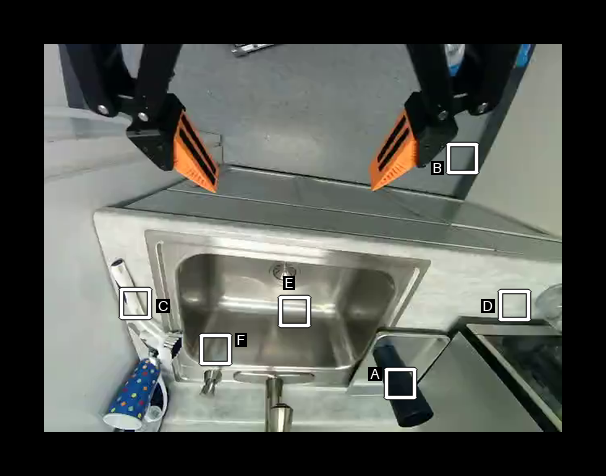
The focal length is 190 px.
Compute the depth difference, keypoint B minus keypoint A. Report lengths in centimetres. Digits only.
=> 69.8
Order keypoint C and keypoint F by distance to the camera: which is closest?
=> keypoint C
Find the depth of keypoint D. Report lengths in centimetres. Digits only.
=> 54.2
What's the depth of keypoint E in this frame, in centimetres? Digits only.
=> 76.4
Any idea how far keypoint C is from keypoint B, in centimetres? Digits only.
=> 169.5
